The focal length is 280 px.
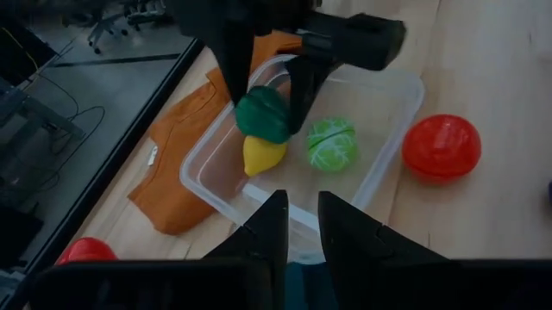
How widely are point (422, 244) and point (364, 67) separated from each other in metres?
0.142

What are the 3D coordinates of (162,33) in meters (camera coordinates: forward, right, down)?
(2.943, -1.223, -1.324)

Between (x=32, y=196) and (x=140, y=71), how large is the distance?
1.377 metres

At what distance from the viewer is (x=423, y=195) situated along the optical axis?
0.231 metres

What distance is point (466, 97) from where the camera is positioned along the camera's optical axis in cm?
26.3

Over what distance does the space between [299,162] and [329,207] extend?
20.9 centimetres

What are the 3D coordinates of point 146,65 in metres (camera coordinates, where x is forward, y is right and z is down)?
(2.681, -1.271, -0.897)

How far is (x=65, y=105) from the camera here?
2.856 m

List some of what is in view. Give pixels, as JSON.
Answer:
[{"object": "tupperware", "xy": [379, 155]}]

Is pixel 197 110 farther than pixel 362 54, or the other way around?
pixel 197 110

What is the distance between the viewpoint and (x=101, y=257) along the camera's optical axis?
29.2cm

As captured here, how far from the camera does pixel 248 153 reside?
0.921ft

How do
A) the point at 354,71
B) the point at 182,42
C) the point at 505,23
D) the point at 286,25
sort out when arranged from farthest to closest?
the point at 182,42
the point at 505,23
the point at 354,71
the point at 286,25

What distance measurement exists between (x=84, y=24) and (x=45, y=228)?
2.909m

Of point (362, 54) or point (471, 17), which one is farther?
point (471, 17)

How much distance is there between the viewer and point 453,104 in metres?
0.264

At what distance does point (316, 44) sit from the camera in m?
0.176

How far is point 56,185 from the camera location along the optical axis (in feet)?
6.899
